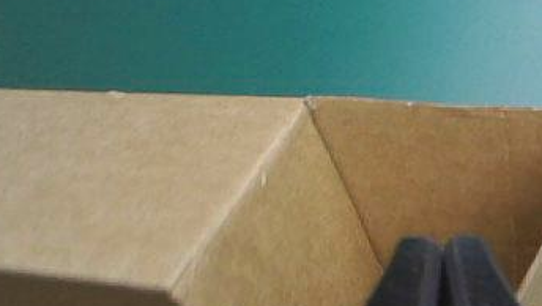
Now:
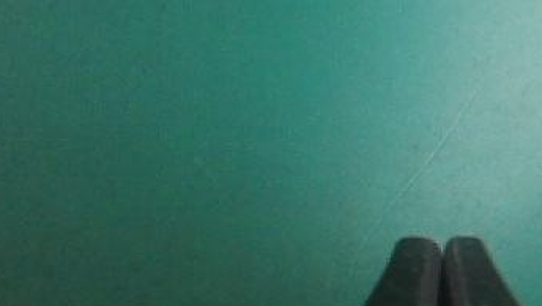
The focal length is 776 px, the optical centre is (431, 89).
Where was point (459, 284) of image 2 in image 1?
on the gripper
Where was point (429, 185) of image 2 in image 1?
hidden
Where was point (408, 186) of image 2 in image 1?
hidden
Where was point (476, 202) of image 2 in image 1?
hidden
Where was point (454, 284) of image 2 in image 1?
on the gripper
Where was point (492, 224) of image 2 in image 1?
hidden
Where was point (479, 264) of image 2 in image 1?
on the gripper
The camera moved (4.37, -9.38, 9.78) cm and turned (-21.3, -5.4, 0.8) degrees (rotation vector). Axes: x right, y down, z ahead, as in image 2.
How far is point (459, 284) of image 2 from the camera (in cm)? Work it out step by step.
Match in image 1: it moves with the camera, so can't triangulate
Depth ≈ 10.1 cm
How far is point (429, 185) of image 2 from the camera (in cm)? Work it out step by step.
Match in image 1: hidden, so can't triangulate
Depth ≈ 29.8 cm
